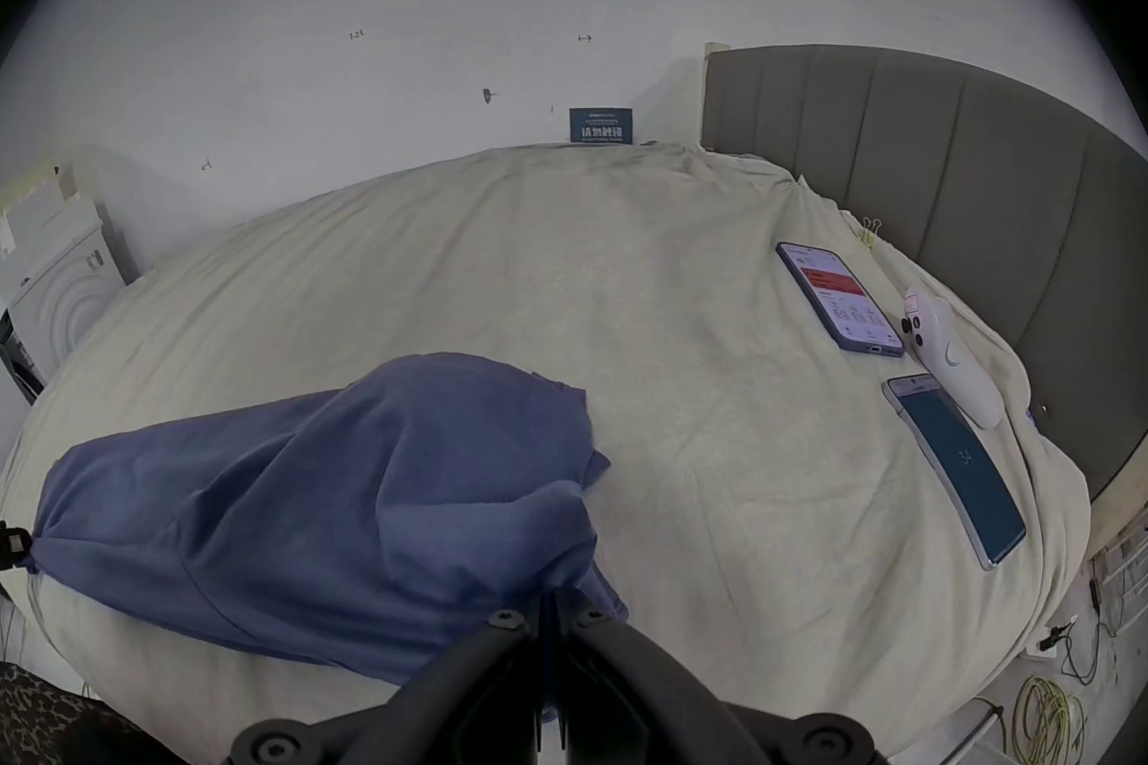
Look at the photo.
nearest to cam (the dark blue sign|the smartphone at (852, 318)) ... smartphone
